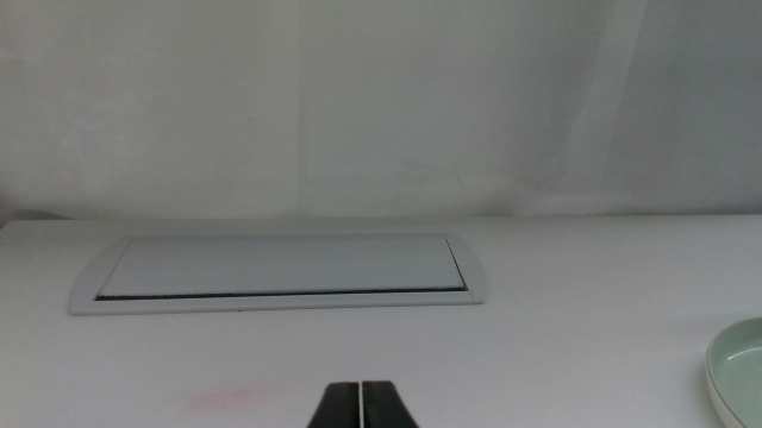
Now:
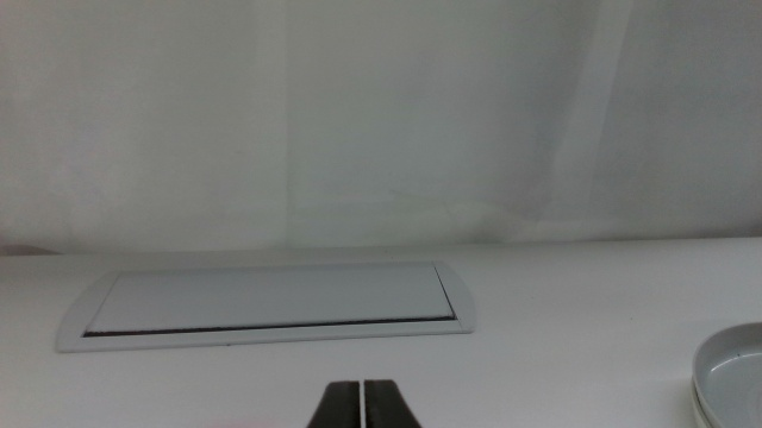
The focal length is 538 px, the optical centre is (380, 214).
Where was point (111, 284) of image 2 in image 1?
[123, 249]
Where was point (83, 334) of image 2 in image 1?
[96, 298]
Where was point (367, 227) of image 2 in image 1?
[378, 198]
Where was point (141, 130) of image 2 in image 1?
[151, 94]
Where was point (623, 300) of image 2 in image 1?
[636, 274]
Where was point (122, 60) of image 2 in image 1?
[132, 22]
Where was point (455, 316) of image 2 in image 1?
[466, 287]
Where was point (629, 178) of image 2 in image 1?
[646, 152]
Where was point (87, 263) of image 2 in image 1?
[99, 228]
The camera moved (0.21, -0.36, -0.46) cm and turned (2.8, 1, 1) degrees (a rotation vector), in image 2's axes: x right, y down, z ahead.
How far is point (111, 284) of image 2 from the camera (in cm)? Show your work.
Match in image 1: (123, 249)
Lens distortion: small
Without the rotation = (123, 249) rotated by (-2.8, -1, -1) degrees = (111, 281)
Parallax in y = 281 - 284 = -3 px, too small to triangulate
Estimated depth ≈ 50.2 cm
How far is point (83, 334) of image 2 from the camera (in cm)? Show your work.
Match in image 1: (96, 298)
Lens distortion: small
Without the rotation = (96, 298) rotated by (-2.8, -1, -1) degrees = (83, 331)
Parallax in y = 331 - 334 = -3 px, too small to triangulate
Estimated depth ≈ 43.2 cm
